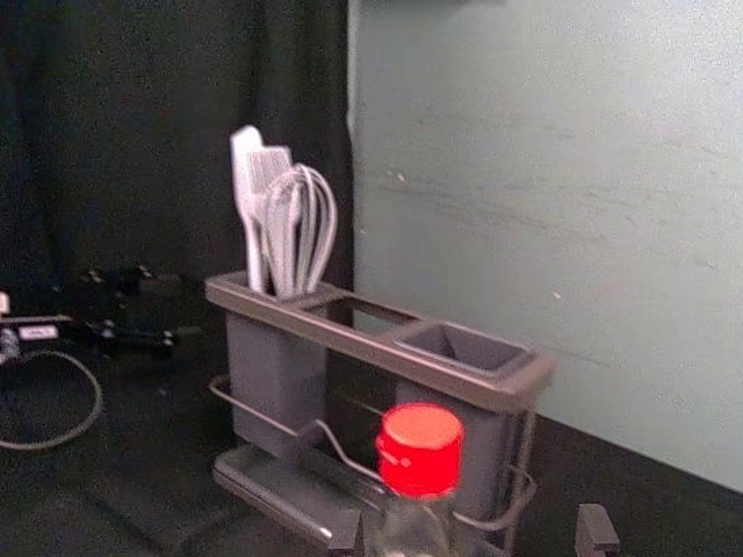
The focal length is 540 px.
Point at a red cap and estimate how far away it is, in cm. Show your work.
Pixel: (421, 438)
Edge pixels: (413, 497), (424, 404)
Apparent size = √((424 - 413)² + (497 - 404)²) = 94 px
True size ≈ 3.5 cm
Distance from the camera = focal length · true size / apparent size = 540 · 3.5 / 94 = 20.1 cm
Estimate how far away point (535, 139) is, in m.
0.788
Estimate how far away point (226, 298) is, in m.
0.350
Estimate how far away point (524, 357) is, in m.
0.282
